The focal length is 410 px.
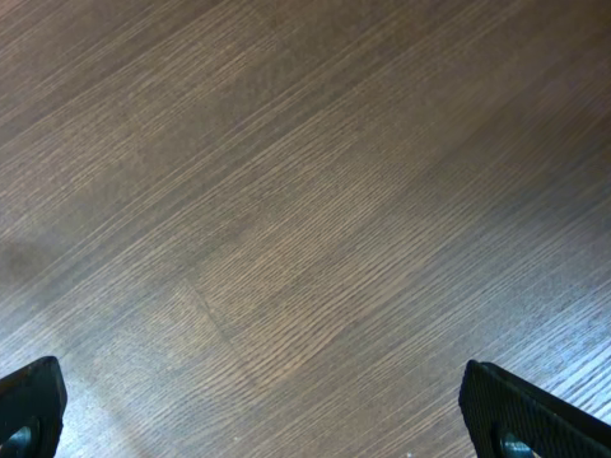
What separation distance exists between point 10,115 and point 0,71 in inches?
1.49

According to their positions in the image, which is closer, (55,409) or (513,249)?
(55,409)

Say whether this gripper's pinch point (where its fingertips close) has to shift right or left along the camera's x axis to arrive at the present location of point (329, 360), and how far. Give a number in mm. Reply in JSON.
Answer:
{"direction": "right", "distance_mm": 24}

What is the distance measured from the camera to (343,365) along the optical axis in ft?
0.967

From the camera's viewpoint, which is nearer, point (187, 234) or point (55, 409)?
point (55, 409)

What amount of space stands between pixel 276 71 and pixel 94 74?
0.472ft

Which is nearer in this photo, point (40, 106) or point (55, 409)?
point (55, 409)

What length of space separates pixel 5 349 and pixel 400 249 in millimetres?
301

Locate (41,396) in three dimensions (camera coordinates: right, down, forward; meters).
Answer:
(-0.054, 0.034, 0.080)

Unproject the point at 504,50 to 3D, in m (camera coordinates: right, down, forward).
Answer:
(0.149, -0.134, 0.320)

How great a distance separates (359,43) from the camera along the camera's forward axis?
0.318 m

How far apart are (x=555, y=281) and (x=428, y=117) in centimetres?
14.7

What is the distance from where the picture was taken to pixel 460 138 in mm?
313

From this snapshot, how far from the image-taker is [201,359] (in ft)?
0.959

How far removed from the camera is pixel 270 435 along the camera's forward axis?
0.947 ft

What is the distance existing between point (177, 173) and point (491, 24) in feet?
0.864

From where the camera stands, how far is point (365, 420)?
0.955ft

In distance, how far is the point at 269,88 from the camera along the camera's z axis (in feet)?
1.028

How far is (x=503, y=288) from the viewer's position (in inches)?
11.91

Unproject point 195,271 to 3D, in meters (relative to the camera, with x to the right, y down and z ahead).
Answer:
(-0.081, 0.031, 0.299)

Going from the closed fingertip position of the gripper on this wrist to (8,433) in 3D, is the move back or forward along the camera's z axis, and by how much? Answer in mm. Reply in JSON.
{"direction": "back", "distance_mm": 25}

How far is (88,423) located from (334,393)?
17.9 cm

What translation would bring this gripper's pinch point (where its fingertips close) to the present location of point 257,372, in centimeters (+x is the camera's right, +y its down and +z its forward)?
(-2.6, 6.8, 19.8)

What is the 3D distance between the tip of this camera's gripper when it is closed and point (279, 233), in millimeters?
211

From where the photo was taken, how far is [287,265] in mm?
301
